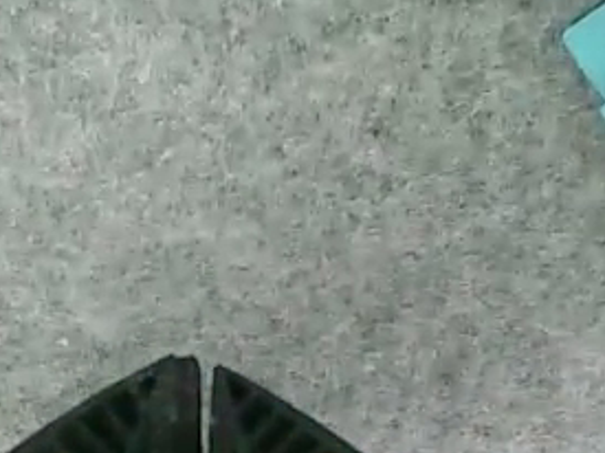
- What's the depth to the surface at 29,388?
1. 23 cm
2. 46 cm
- 1
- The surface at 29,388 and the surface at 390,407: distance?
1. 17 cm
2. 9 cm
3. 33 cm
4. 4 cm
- 2
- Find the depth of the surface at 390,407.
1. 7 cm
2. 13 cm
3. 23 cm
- 3
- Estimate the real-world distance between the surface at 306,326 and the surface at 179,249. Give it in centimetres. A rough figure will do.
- 3 cm
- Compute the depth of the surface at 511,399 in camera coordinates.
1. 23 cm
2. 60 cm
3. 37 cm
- 1
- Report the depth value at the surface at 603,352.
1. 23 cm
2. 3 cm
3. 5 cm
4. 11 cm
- 1
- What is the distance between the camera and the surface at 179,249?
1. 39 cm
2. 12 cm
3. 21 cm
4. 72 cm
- 3
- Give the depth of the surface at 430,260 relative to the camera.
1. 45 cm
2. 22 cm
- 2
